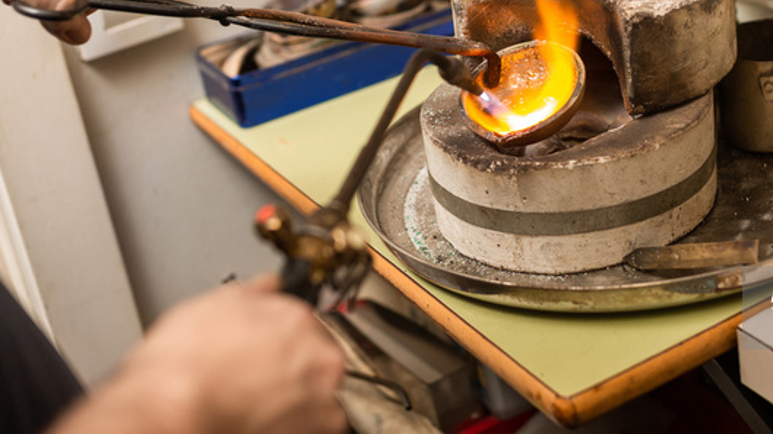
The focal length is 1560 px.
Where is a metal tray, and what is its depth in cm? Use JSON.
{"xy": [741, 209], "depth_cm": 109.3}
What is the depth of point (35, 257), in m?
1.308
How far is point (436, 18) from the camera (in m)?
1.378
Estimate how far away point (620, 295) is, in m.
0.981
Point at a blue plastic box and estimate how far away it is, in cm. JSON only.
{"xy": [307, 73], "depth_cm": 132.7}
